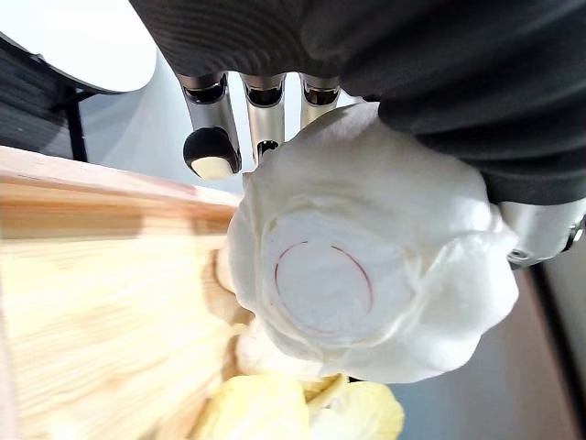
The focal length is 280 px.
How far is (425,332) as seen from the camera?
7.6 centimetres

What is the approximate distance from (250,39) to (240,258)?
63 mm

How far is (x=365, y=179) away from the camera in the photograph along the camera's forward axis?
0.238 feet

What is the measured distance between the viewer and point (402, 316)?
75 millimetres

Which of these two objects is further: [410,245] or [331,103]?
[331,103]

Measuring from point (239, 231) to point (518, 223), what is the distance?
81 millimetres

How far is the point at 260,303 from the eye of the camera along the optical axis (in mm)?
91

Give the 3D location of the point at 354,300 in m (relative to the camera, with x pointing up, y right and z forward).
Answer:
(-0.020, 0.015, 0.077)

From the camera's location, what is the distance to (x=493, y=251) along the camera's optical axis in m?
0.068

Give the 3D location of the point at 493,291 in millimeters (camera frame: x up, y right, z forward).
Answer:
(-15, 47, 68)

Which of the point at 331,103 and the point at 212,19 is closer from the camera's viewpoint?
the point at 212,19

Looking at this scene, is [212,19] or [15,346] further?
[15,346]

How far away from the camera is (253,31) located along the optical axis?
0.065 metres

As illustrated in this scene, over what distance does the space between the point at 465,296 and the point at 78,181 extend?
196 millimetres

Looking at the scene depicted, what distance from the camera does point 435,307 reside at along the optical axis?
0.073m

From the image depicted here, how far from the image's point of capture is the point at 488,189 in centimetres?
7.2

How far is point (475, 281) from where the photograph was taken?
69 mm

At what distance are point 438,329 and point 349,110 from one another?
6.5 cm

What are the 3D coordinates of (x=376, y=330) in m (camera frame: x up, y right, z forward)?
(-0.028, 0.021, 0.077)

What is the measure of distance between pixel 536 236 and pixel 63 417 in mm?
238

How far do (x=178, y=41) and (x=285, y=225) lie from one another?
0.056 meters
